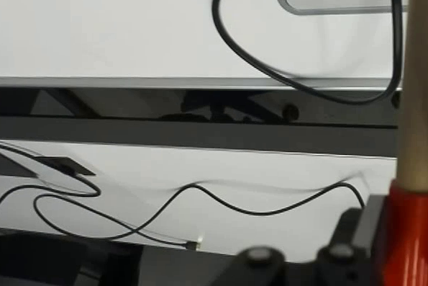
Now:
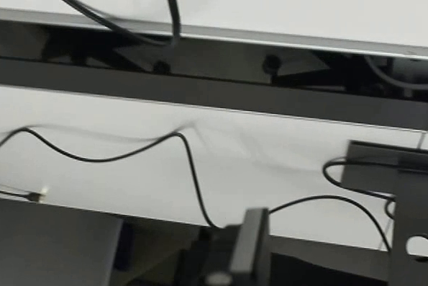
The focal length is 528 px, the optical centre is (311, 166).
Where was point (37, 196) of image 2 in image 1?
[194, 244]
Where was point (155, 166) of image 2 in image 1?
[315, 215]
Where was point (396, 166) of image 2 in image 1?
out of view
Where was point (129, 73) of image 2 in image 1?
[304, 127]
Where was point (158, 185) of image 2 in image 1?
[314, 232]
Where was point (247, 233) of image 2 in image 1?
on the gripper
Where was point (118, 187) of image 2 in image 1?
[273, 235]
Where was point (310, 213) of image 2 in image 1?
out of view
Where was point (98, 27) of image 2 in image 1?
[282, 88]
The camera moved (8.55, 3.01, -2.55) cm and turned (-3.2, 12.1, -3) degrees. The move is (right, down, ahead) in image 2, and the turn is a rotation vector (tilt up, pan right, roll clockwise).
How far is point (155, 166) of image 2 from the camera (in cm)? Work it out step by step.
Same point in image 1: (315, 215)
Lens distortion: small
Corrected for the turn = (315, 215) rotated by (3.2, -12.1, 3) degrees = (200, 183)
Parallax in x = 200 - 155 = 45 px
Pixels from centre = 200 - 311 = -111 px
Depth = (focal length · move right - pixels from centre · move ahead) / parallax = (528 · 8.55 - (-111) · (-2.55)) / 45 = (4514.4 - 283.05) / 45 = 4231.35 / 45 = 94.0 cm
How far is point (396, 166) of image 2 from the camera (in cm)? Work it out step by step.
Same point in image 1: out of view, so can't triangulate
Estimated depth ≈ 75.2 cm
